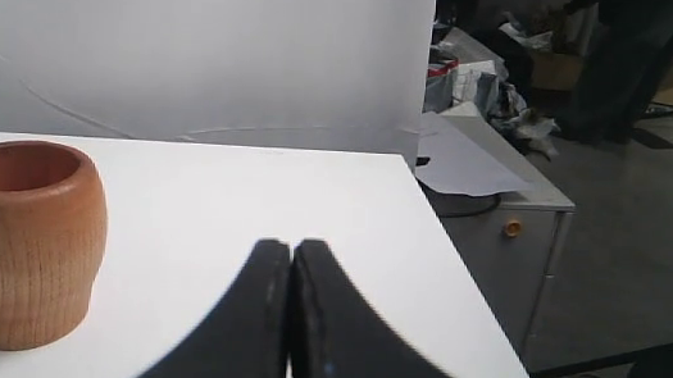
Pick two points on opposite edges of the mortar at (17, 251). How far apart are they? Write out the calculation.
True size: about 13.8 cm
Edges: (17, 141), (17, 350)
Size in pixels = 350 - 141 = 209 px
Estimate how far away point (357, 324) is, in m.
0.084
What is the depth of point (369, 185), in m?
0.675
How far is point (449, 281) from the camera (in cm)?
51.8
